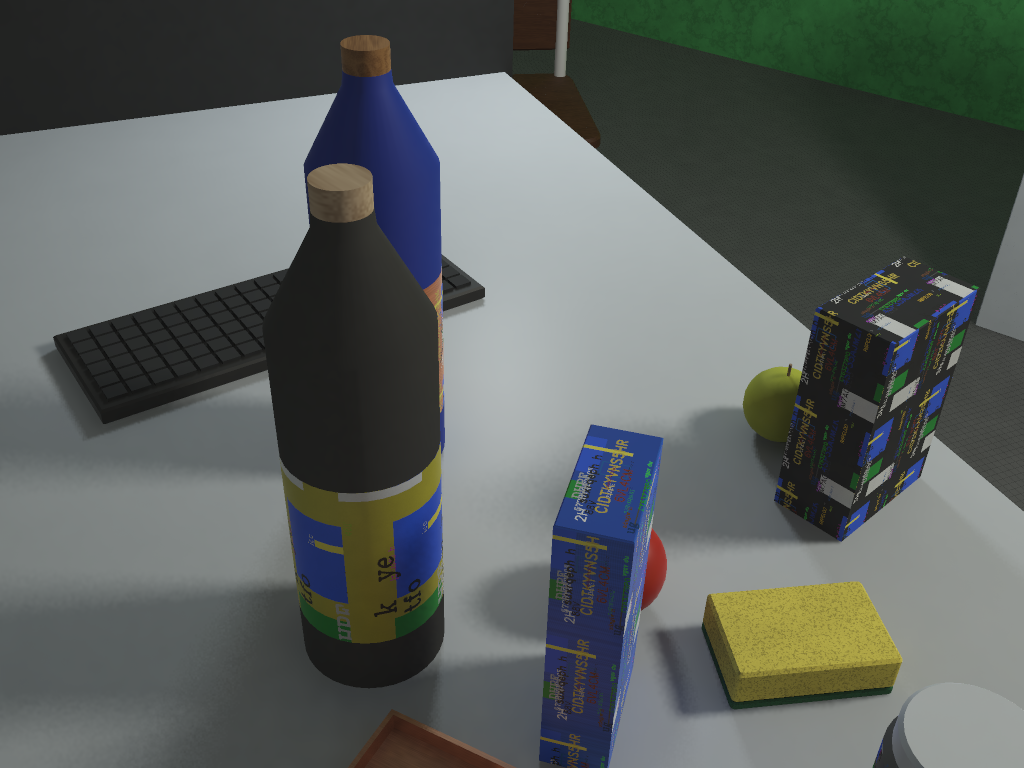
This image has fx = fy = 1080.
**Need to know if the bottle at (x=359, y=440) is further from the camera than the surface at (x=540, y=661).**
no

**how far away is the sponge at (x=799, y=645) from the camera in this shot
Use a full sentence.**
Along the camera's viewing axis, the sponge at (x=799, y=645) is 63.8 cm out.

**Distance, the surface at (x=555, y=343) to the surface at (x=106, y=166)? Use a full sentence.**
The actual distance between the surface at (x=555, y=343) and the surface at (x=106, y=166) is close to 61.3 cm.

**is the box at (x=596, y=594) nearer to camera compared to the surface at (x=171, y=400)**
yes

